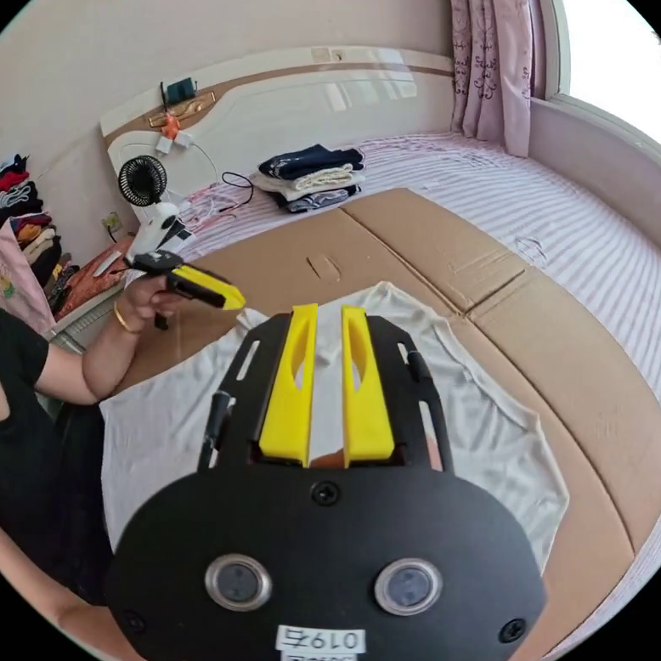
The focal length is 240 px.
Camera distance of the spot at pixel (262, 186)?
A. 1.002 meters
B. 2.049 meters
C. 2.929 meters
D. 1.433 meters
A.
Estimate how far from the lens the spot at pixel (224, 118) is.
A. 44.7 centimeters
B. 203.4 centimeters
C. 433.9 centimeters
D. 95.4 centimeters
D.
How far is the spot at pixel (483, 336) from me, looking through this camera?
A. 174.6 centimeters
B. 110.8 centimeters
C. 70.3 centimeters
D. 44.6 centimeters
D.
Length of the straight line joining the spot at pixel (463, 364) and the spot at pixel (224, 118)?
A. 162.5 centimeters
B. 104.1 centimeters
A.
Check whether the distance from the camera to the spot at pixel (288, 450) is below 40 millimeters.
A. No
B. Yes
A.
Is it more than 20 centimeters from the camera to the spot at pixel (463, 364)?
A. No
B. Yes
B.
